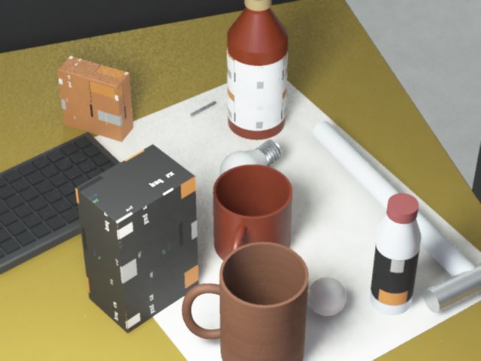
Input: Find the distance between the bottle at pixel (x=396, y=256) and the camera. In millimetres, please. Number only.
Output: 1167
Input: I'd like the distance from the camera to the ball at pixel (x=327, y=296). In millimetres, please. Number only.
Output: 1197
Input: Depth of the surface at (x=46, y=213) from the viewer? In millimetres, please. Number only.
Output: 1309
Input: I want to know how far the mug at pixel (x=251, y=199) is from the camera. In millimetres, please. Number only.
Output: 1311
Input: What's the distance to the surface at (x=141, y=252) from the camera position? In millimetres, please. Number only.
Output: 1150
Input: Roughly how far is the mug at pixel (x=251, y=199) from the bottle at pixel (x=396, y=256) in the actual scene? In millimetres, please. Number only.
Output: 208
Input: how far away is the surface at (x=224, y=341) from the camera in this shot
In millimetres, please. Number only.
Output: 1152
